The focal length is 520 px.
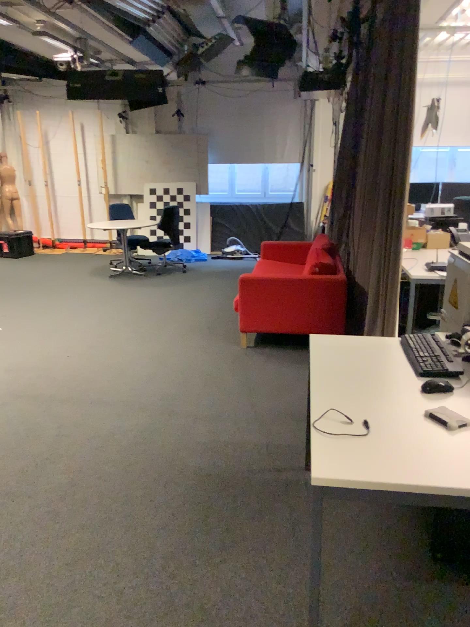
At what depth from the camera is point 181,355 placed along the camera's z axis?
4.23 m

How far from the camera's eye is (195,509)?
2.37 meters

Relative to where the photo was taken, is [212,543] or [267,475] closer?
[212,543]

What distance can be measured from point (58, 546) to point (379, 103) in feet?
10.6

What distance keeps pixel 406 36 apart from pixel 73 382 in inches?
126

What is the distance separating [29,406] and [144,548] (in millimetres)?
1637

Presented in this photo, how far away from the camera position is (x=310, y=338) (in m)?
2.45

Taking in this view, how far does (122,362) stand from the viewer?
13.5 feet

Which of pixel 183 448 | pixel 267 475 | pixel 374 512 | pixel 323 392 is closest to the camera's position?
pixel 323 392

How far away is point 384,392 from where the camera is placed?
1869 millimetres

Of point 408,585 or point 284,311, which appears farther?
point 284,311

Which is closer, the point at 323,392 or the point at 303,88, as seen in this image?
the point at 323,392

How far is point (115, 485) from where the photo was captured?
255 centimetres

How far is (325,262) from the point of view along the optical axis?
4.35 m

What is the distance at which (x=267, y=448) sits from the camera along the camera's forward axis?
114 inches

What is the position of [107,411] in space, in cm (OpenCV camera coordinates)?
(-81, 67, 332)

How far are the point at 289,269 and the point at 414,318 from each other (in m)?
1.10

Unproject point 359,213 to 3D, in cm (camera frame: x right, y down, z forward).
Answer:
(97, -72, 400)

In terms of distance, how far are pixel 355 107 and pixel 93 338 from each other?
288 centimetres

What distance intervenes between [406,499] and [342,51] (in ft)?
9.78

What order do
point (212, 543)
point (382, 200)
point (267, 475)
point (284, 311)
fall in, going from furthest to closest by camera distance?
point (284, 311) → point (382, 200) → point (267, 475) → point (212, 543)

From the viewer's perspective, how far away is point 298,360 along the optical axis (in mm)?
4203

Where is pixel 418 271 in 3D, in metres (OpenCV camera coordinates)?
(1.39, -0.26, 3.90)
